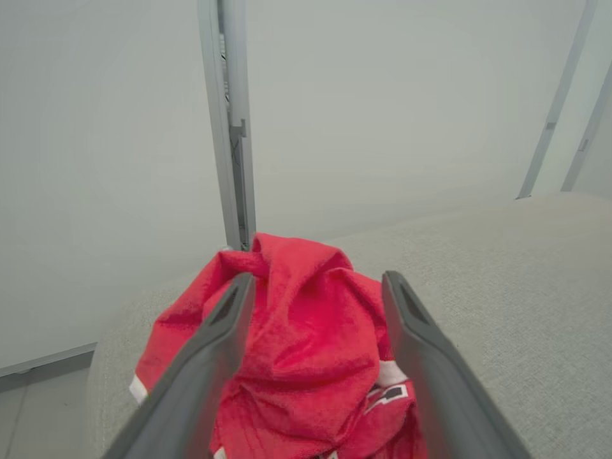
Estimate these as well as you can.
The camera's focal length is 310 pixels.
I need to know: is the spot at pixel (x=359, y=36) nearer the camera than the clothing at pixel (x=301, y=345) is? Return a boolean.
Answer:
false
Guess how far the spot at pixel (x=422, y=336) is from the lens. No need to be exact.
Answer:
I'd estimate 8 cm.
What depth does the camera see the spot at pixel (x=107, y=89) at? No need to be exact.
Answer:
48 cm.
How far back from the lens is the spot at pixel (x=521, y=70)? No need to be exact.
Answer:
Close to 85 cm.
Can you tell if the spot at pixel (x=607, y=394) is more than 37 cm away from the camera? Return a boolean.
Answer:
false
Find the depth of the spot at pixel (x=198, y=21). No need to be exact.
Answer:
Approximately 49 cm.
